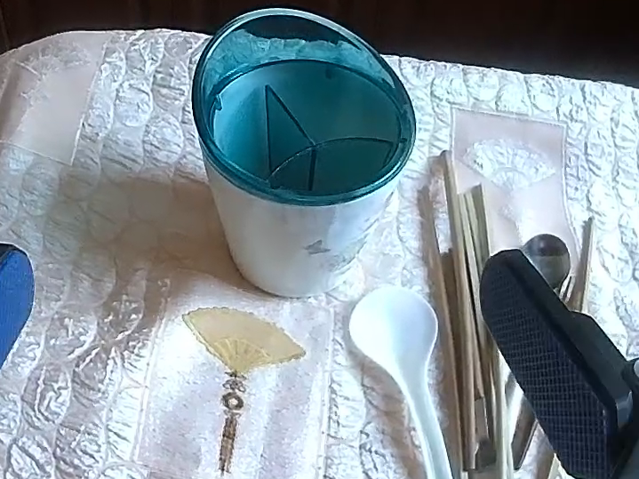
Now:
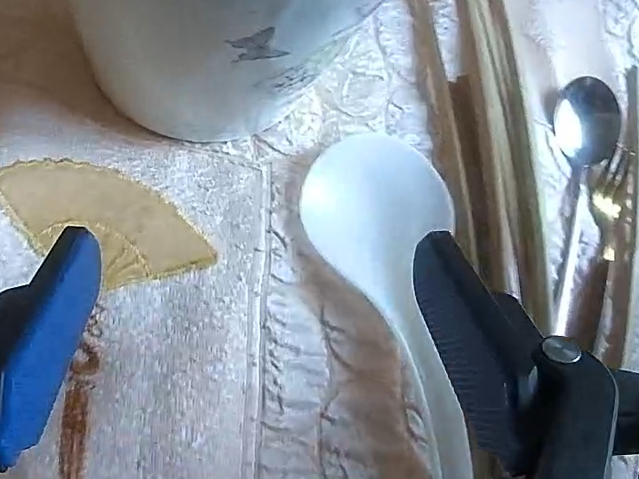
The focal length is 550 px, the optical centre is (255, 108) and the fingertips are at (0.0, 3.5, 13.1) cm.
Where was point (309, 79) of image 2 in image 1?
[353, 260]
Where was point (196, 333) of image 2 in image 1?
[294, 390]
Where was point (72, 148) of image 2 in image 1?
[227, 302]
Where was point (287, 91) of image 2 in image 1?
[339, 267]
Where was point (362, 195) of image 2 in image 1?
[385, 321]
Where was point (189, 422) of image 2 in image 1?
[289, 434]
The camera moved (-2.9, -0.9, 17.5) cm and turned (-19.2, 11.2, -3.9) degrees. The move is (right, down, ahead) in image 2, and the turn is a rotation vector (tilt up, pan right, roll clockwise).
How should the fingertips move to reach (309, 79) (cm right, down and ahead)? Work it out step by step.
Same point in image 1: (353, 260)
Lens distortion: small
Without the rotation = (353, 260) rotated by (19.2, -11.2, 3.9) degrees = (238, 73)
Parallax in x = 238 - 309 = -71 px
Pixels from centre = 238 - 255 = -17 px
Depth = (focal length * move right - pixels from centre * move ahead) / parallax = (550 * (-2.9) - (-17) * 17.5) / (-71) = (-1595 - (-297.5)) / (-71) = -1297.5 / (-71) = 18.3 cm
Right of the camera = (x - centre x) * depth / focal length = (309 - 255) * 18.3 / 550 = 1.8 cm
Down from the camera = (y - centre y) * depth / focal length = (79 - 108) * 18.3 / 550 = -1.0 cm
From the fingertips = (right, down, depth) - fingertips = (1.8, -1.0, 18.3) - (0.0, 3.5, 13.1) = (1.8, -4.5, 5.2) cm
If I closed now, would that point be between the fingertips? no
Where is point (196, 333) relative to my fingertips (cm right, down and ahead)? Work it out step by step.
Same point in image 1: (294, 390)
Lens distortion: too large to triangulate
Depth ≈ 16.2 cm
Right of the camera ≈ -1.9 cm
Down from the camera ≈ 7.1 cm
From the fingertips = (right, down, depth) - fingertips = (-1.9, 7.1, 16.2) - (0.0, 3.5, 13.1) = (-1.9, 3.6, 3.1) cm
If I closed now, would that point be between the fingertips? no
